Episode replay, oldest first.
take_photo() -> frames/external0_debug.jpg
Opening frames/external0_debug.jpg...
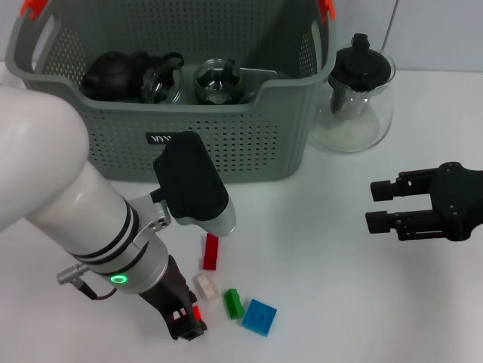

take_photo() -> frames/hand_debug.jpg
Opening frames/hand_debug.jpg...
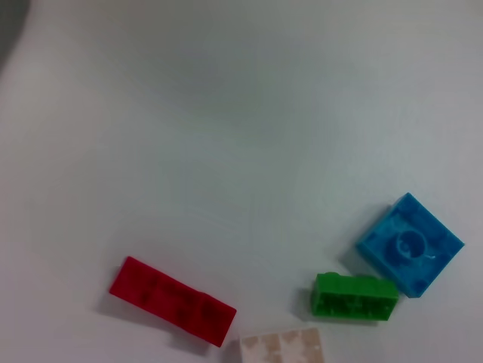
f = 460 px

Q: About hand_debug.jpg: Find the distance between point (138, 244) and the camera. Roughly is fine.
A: About 19 cm.
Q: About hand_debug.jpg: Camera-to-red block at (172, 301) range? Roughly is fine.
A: About 18 cm.
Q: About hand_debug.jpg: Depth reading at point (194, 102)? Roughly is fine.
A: About 21 cm.
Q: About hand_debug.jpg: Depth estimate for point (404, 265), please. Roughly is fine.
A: About 19 cm.
